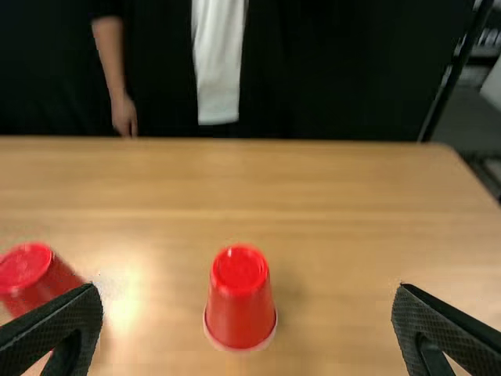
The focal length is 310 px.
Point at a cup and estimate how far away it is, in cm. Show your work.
Position in the image: (240, 312)
Endpoints: (208, 297), (272, 297)
Apparent span = 272 - 208 = 64 px
Physical span ~ 7.2 cm
Depth = focal length * physical span / apparent span = 310 * 7.2 / 64 = 34.9 cm
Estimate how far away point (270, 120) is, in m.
0.78
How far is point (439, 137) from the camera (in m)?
1.44
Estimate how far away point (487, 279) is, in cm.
44.9
